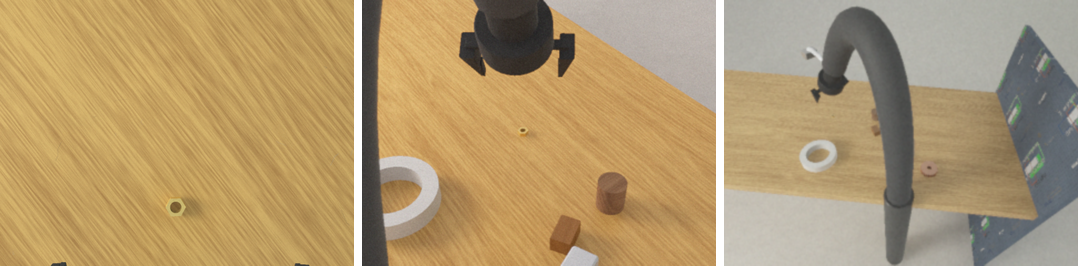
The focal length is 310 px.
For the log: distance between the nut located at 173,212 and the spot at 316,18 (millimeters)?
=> ~180 millimeters.
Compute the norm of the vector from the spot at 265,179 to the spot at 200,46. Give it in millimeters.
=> ~112 millimeters.
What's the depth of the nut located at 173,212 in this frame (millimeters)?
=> ~227 millimeters.
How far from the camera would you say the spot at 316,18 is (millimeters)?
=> ~235 millimeters.
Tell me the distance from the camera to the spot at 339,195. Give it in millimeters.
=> ~233 millimeters.
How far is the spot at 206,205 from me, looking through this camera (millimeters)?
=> ~233 millimeters.
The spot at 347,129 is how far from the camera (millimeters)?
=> ~234 millimeters.
